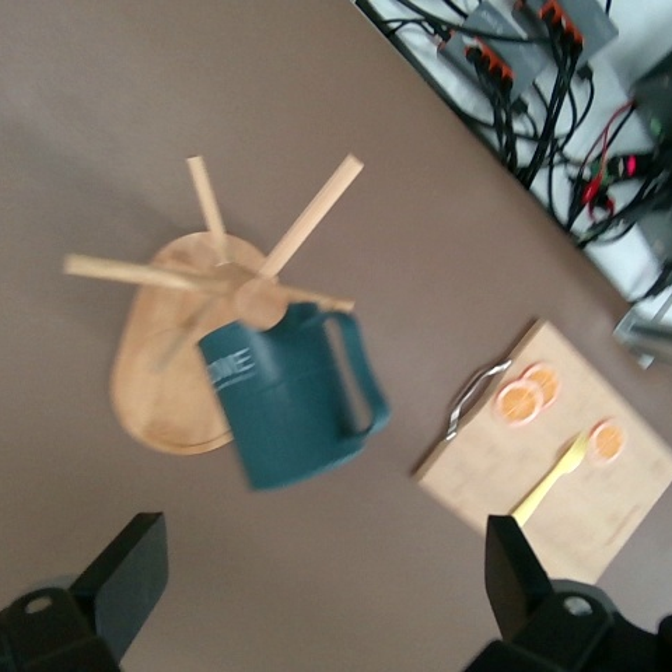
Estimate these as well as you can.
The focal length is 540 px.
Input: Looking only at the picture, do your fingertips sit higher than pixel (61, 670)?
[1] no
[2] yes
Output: 2
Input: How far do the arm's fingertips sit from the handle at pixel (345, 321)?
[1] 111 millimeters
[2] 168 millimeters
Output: 2
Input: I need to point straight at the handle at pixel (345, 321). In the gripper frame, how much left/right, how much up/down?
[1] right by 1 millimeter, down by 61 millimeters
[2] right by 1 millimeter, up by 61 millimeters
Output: 2
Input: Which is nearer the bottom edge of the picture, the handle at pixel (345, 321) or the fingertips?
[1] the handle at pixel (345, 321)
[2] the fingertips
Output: 2
